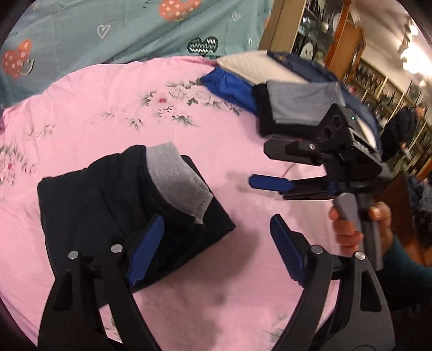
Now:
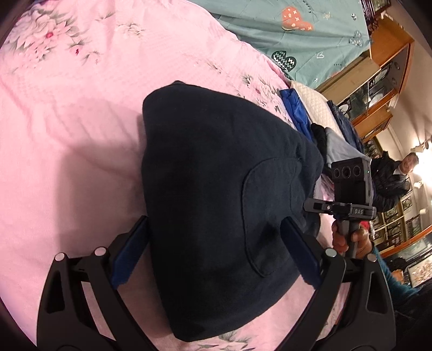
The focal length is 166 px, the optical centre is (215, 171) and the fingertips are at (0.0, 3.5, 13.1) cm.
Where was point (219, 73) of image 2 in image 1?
[113, 116]
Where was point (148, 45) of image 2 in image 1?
[57, 137]
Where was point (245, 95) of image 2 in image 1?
[141, 117]
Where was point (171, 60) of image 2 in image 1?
[73, 136]
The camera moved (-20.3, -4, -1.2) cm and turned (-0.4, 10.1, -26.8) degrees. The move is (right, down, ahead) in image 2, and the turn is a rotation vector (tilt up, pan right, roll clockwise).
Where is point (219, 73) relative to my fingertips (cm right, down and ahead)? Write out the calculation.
In image 1: (113, 116)
Lens distortion: too large to triangulate
Estimated depth ≈ 27.8 cm
Right of the camera ≈ 0.8 cm
Down from the camera ≈ -18.7 cm
From the fingertips = (right, down, depth) - fingertips = (0.8, -18.7, 27.8) - (0.0, 3.5, 13.1) = (0.8, -22.2, 14.7) cm
Between the fingers? no
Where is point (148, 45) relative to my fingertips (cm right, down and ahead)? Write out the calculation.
In image 1: (57, 137)
Lens distortion: too large to triangulate
Estimated depth ≈ 18.2 cm
Right of the camera ≈ -10.3 cm
Down from the camera ≈ -19.1 cm
From the fingertips = (right, down, depth) - fingertips = (-10.3, -19.1, 18.2) - (0.0, 3.5, 13.1) = (-10.3, -22.6, 5.1) cm
Between the fingers? no
